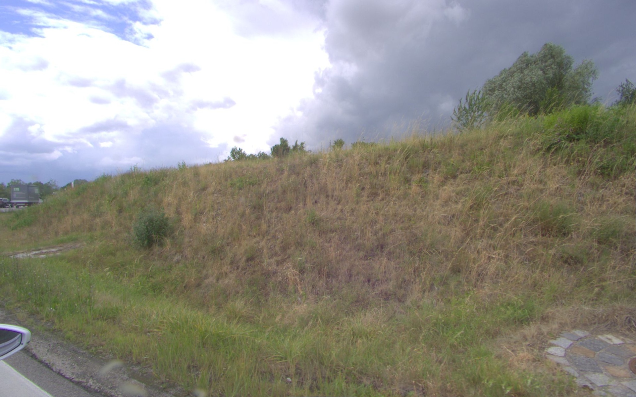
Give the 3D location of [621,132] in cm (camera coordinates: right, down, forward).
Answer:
(653, -150, 700)

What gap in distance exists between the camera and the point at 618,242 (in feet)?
15.6

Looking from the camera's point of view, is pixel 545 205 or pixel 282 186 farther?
pixel 282 186

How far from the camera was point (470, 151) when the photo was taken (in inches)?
325

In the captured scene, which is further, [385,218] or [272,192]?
[272,192]

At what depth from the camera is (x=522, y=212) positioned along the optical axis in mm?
6117

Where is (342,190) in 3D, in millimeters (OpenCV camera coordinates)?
(642, -373, 8599)

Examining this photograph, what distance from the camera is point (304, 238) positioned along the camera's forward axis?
24.9 ft

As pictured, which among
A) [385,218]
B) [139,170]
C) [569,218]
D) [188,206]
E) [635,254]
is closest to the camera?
[635,254]

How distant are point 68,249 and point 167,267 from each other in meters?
4.91

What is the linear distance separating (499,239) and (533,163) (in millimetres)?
2326

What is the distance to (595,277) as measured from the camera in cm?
448

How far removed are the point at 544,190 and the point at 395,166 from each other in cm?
339

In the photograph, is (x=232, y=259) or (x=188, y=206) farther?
(x=188, y=206)

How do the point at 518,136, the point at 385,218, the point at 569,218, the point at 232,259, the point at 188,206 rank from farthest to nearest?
the point at 188,206
the point at 518,136
the point at 232,259
the point at 385,218
the point at 569,218

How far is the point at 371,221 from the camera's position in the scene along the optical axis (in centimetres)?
720

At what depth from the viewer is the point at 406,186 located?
7.79 m

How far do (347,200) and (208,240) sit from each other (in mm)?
3966

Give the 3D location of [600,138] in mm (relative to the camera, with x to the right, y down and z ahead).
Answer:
(6132, -1379, 7080)

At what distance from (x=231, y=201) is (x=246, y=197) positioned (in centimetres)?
54

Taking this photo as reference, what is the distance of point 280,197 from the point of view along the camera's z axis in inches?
378

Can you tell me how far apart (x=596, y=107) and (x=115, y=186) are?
1950 centimetres

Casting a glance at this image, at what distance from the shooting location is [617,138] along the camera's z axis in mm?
6842
